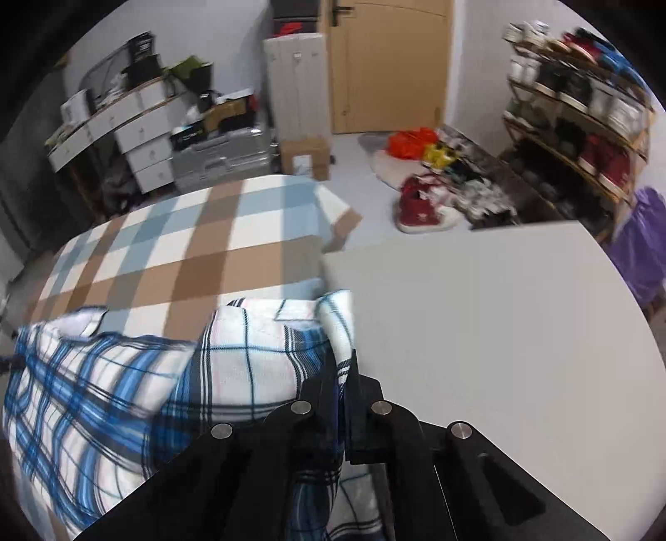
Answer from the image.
Operator: The point at <528, 192> is how far from the camera?
Robot: The point at <528, 192> sits about 30 inches away.
Operator: How much distance lies between the point at <519, 126> and the point at <528, 192>, point to point?
Robot: Around 11 inches.
Operator: Estimate the distance between the camera and the point at <519, 126>.
Robot: Around 26 inches.
Operator: Distance between the point at <305, 240> and the point at <433, 385> please
Robot: approx 8 inches
Operator: Distance of the point at <485, 101> relative to the point at <163, 211>?
Robot: About 65 inches, straight-line.
Operator: Guess how far the point at <305, 240> is from the lens.
Robot: That's 11 inches.
